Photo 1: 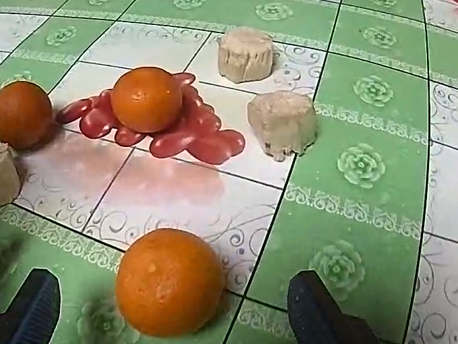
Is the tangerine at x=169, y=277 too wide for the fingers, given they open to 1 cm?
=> Yes.
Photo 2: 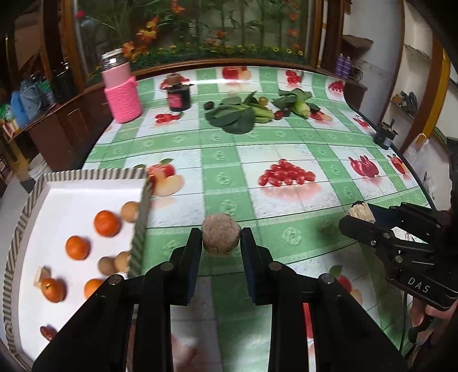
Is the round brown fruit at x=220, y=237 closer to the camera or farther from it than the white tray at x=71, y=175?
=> closer
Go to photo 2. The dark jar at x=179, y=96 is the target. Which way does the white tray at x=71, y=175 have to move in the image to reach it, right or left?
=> right
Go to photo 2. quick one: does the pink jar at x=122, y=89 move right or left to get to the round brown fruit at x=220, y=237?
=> right
